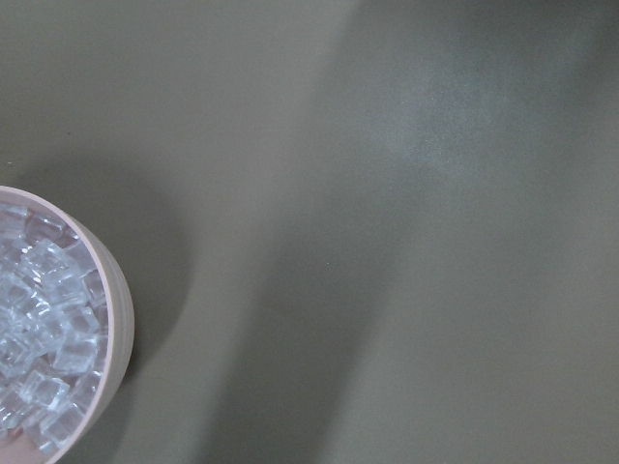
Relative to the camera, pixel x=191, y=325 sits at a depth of 372 mm.
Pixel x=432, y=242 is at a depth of 361 mm.
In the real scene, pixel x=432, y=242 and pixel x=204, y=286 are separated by 192 mm, point to point.
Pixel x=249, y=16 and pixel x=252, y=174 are 148 mm apart.
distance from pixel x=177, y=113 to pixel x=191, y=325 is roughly 187 mm
